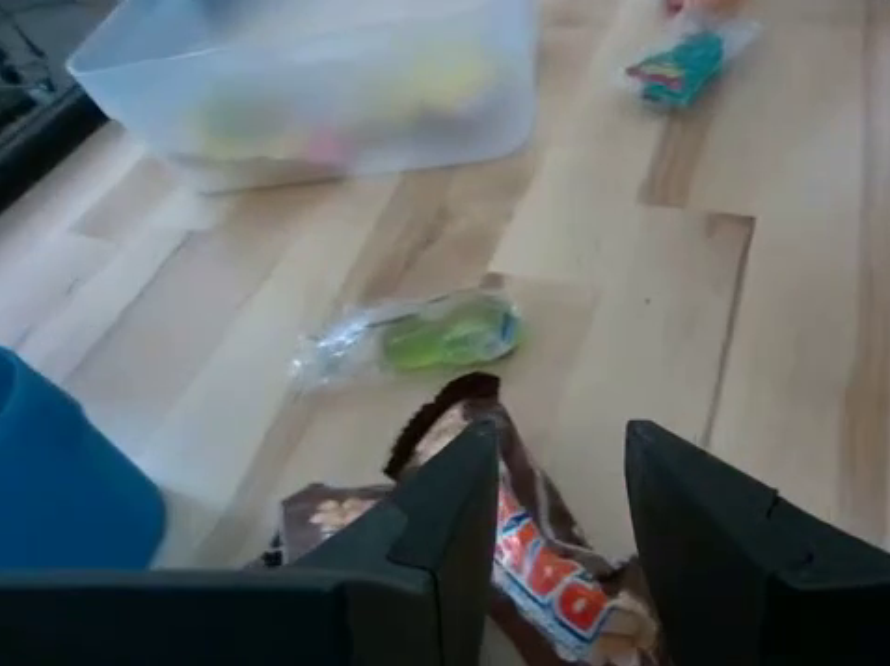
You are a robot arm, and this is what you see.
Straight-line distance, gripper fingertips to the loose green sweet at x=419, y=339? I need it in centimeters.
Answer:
Something like 10.0 centimeters.
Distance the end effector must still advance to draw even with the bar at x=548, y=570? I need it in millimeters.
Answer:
Still 6 millimeters.
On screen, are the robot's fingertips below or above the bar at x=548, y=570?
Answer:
In the photo, the robot's fingertips are above the bar at x=548, y=570.
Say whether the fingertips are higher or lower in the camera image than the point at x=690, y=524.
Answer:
In the camera image, the fingertips appear higher than the point at x=690, y=524.
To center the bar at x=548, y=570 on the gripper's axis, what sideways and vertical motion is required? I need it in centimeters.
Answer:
It's 0.2 centimeters left and 3.3 centimeters down.
